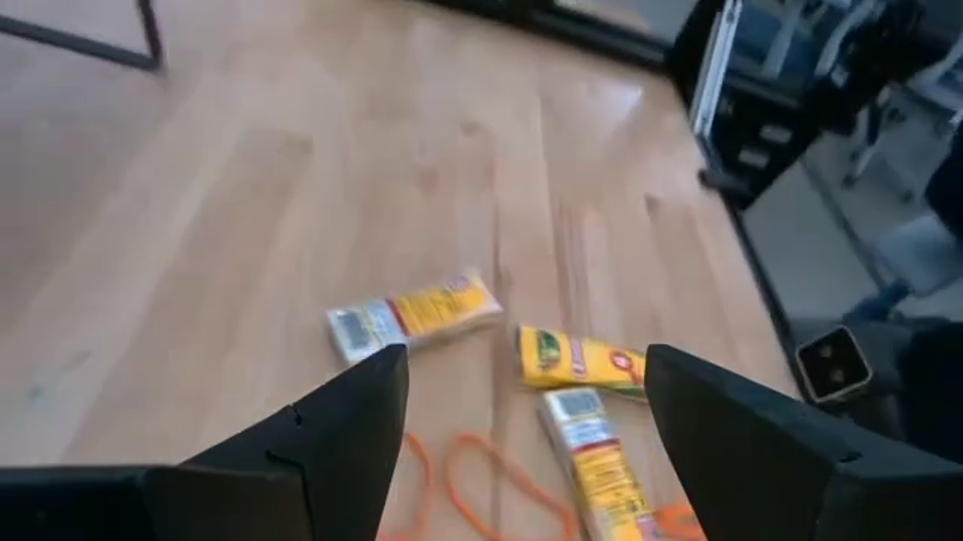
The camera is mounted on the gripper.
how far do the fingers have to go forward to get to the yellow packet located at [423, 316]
The gripper's remaining advance to be level with the yellow packet located at [423, 316] is 146 mm.

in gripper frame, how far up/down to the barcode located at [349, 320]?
The gripper's vertical error to the barcode located at [349, 320], expressed in its own frame, is 54 mm down.

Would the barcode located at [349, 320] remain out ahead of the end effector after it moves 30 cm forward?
no

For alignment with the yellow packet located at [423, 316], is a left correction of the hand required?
yes

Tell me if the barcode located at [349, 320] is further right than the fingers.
no

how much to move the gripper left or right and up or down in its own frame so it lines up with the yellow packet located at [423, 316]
The sideways and vertical offset from the gripper's axis to the yellow packet located at [423, 316] is 44 mm left and 56 mm down.

